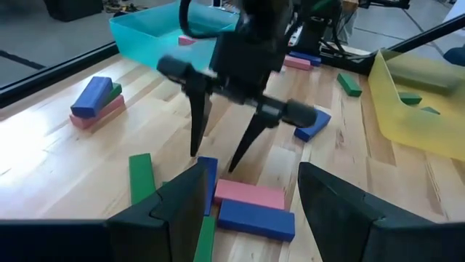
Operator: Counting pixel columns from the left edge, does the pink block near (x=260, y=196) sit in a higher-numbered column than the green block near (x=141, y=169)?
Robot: yes
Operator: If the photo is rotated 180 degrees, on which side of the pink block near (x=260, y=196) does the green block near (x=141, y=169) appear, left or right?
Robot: right
